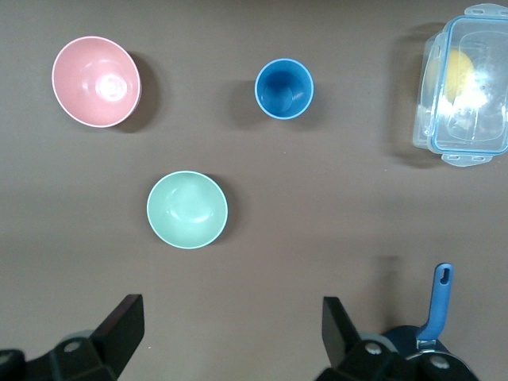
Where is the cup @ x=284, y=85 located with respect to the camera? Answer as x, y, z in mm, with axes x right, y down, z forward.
(48, -181, 520)
